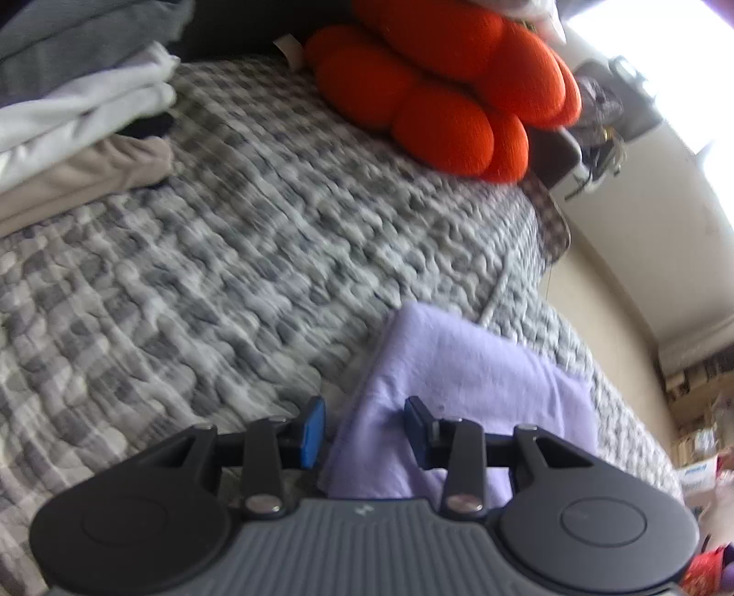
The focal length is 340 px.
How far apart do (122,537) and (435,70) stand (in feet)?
1.475

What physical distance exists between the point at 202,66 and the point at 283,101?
111mm

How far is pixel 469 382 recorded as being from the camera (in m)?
0.171

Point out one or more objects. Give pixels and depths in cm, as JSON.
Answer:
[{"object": "checked quilt", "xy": [229, 239], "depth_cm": 20.9}]

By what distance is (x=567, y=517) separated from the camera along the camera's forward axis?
0.052 metres

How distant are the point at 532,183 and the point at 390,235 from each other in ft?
1.533

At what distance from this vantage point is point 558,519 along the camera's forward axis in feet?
0.171

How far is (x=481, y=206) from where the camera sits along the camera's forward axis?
15.40 inches

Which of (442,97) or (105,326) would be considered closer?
(105,326)

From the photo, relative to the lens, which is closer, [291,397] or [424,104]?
[291,397]

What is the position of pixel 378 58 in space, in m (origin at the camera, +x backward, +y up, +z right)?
(-0.315, 0.310, 0.018)

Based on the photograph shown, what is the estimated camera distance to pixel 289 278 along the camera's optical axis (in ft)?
0.700

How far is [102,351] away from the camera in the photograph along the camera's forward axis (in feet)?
0.448

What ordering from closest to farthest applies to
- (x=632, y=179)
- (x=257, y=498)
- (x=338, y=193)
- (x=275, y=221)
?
(x=257, y=498) → (x=275, y=221) → (x=338, y=193) → (x=632, y=179)

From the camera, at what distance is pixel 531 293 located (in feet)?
1.012

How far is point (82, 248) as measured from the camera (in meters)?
0.155

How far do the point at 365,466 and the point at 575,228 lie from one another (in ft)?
7.339

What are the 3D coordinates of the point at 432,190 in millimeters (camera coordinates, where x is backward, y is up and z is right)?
(-357, 148, 76)
